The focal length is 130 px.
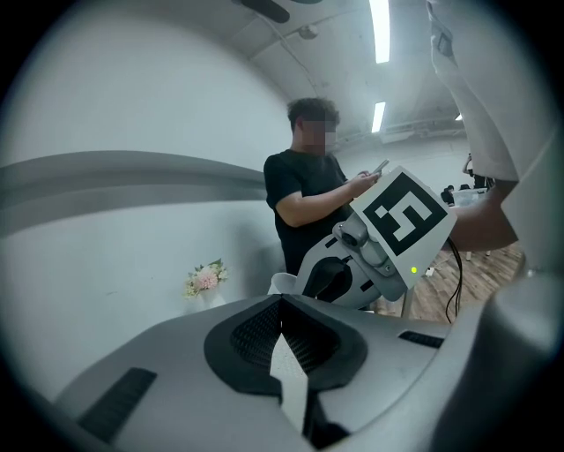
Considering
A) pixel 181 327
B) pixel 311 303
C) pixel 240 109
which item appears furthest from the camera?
pixel 240 109

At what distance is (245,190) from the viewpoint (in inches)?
35.31

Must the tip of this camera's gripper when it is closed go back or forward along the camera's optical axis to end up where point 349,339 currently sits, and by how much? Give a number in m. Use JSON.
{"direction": "back", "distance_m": 0.064}

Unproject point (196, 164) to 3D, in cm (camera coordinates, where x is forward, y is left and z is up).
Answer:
(51.4, 39.4, 28.4)

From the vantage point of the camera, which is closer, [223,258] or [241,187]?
[223,258]

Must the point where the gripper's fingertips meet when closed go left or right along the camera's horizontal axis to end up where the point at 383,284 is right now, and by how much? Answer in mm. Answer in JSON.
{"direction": "right", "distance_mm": 93}

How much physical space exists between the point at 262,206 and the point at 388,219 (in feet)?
3.209

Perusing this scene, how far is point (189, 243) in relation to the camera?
1.809 ft

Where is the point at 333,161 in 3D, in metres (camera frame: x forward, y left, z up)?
(0.657, -0.280, 0.359)

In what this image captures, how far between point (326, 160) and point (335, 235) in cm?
61.6

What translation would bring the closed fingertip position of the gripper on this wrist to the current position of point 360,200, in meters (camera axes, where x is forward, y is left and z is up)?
(0.007, -0.068, 0.079)

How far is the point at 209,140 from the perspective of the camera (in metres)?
0.514

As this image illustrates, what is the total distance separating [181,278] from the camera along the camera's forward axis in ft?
1.605

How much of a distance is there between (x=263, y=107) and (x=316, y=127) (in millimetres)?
787

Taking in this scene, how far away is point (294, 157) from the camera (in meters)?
0.585

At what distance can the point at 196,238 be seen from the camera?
581mm

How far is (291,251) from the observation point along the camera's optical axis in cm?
62.4

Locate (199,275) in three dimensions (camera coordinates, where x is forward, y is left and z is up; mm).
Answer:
(356, 253, -151)

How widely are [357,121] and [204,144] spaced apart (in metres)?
3.405

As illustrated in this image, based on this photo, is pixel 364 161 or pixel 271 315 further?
pixel 364 161

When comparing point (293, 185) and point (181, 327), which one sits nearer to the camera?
point (181, 327)

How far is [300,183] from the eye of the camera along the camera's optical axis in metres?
0.563

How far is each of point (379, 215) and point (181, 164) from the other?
693 mm

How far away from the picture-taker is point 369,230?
4.22 inches

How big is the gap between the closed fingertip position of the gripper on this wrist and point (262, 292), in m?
0.923

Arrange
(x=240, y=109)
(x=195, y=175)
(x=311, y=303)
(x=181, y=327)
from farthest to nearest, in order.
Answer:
(x=240, y=109)
(x=195, y=175)
(x=311, y=303)
(x=181, y=327)

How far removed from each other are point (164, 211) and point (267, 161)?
0.530m
